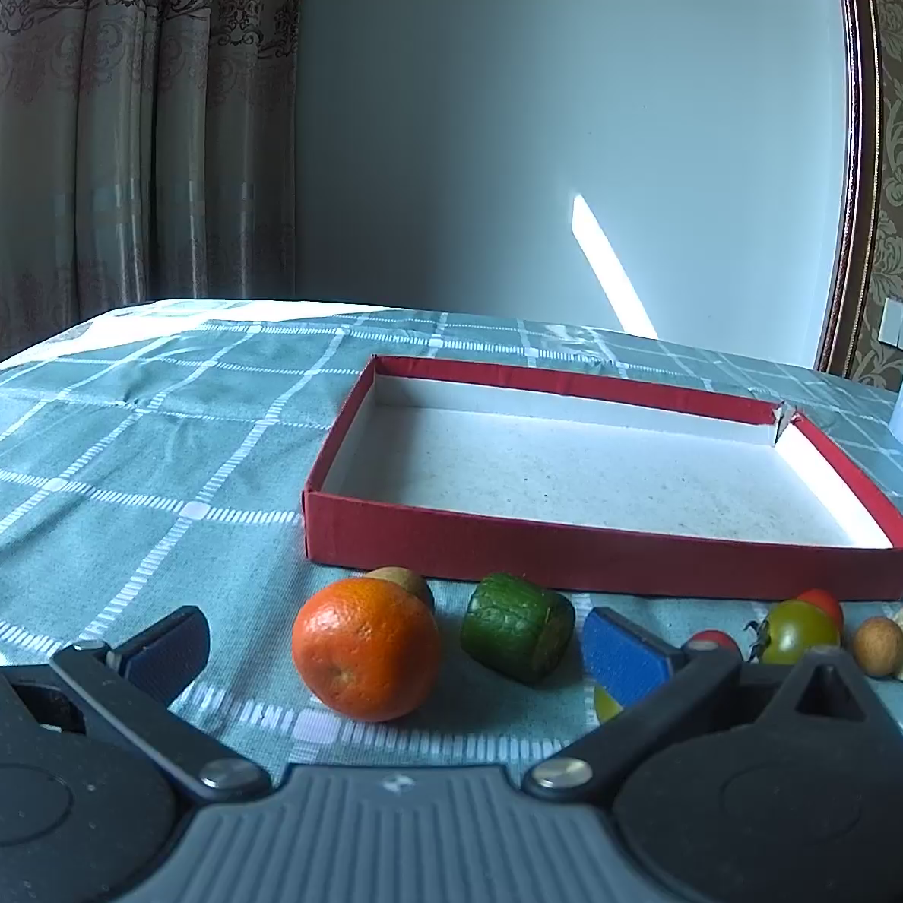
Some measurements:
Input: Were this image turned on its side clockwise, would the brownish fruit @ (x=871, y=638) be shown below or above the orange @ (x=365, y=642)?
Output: below
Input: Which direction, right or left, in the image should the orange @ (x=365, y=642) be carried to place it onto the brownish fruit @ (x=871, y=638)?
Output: right
